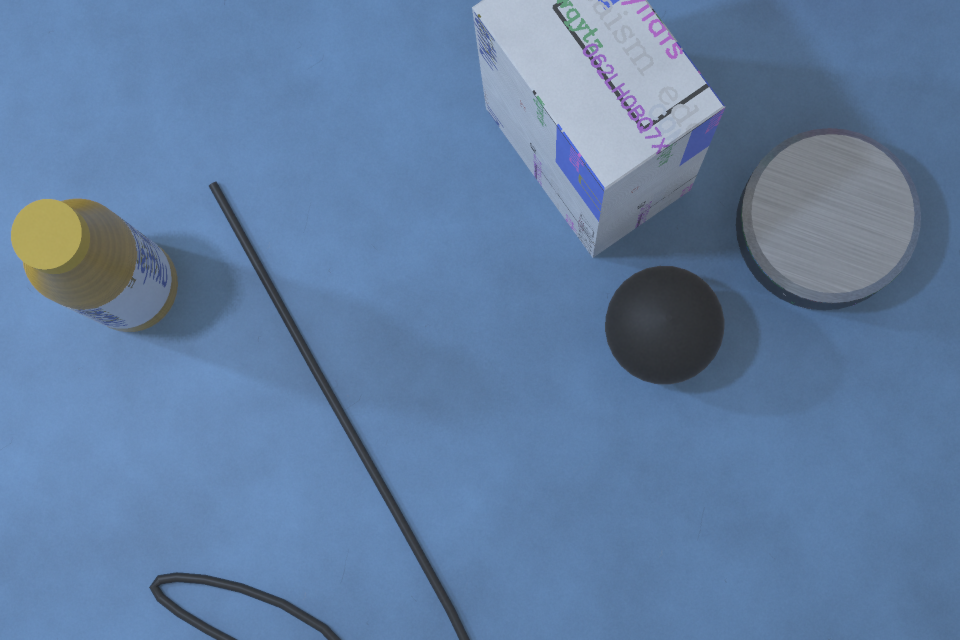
1. How far do you reckon the ball at x=664, y=325 is from the can at x=828, y=219?
0.098 metres
2. Find the distance between the point at x=790, y=225 and the camera.
0.788 metres
3. What's the depth of the box at x=596, y=107 in this frame?
0.667 metres
4. Estimate depth: the ball at x=664, y=325.
0.763 metres
5. Give me the depth of the point at x=921, y=509.
0.803 metres
6. depth from camera for the bottle at x=94, y=263
0.714 metres
7. The can at x=828, y=219 is how far from the camera?
0.788 metres
